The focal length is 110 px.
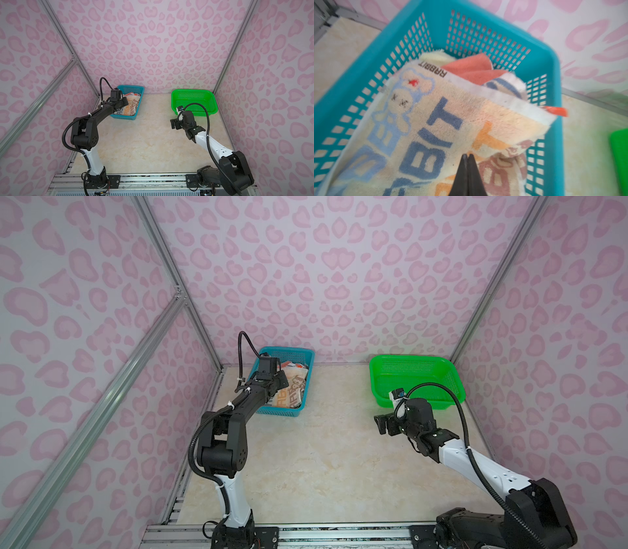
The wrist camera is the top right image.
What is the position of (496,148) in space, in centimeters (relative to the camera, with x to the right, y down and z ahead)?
(3.1, 5.0, 11.4)

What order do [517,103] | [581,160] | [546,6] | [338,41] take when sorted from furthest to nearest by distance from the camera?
[581,160]
[338,41]
[546,6]
[517,103]

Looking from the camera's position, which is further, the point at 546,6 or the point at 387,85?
the point at 546,6

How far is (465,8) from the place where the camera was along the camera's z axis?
0.625 feet

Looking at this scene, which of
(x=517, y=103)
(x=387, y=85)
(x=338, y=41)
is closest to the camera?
(x=517, y=103)

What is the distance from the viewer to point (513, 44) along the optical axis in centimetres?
21.4

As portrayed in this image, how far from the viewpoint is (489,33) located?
210 millimetres

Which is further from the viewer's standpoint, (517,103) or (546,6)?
(546,6)

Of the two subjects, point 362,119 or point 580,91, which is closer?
point 362,119

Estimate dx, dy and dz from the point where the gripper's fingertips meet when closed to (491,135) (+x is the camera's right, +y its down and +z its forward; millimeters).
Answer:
(26, -14, 19)

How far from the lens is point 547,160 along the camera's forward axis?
0.140 m

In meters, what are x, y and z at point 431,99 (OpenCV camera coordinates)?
(-0.044, 0.002, 0.132)

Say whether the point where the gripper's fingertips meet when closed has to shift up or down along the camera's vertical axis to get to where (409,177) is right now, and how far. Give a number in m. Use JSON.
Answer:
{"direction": "down", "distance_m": 0.028}

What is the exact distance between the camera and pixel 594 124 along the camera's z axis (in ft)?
1.028

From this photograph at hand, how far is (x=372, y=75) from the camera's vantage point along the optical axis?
0.421 feet

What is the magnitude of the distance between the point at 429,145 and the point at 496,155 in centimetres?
10.2

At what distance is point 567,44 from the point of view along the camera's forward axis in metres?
0.239

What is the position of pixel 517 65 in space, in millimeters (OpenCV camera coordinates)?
(110, -66, 240)

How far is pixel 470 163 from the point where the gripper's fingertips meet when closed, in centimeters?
1.5

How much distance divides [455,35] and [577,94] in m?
0.421

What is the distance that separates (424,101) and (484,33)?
167 millimetres

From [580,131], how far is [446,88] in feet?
1.241

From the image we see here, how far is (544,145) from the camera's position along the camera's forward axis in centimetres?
15.1

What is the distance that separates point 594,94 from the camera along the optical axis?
14.26 inches

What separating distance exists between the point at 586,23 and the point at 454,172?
1.051 ft

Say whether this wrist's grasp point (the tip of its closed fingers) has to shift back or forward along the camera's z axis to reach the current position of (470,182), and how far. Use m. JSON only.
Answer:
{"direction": "back", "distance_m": 0.030}

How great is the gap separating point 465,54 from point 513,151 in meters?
0.206
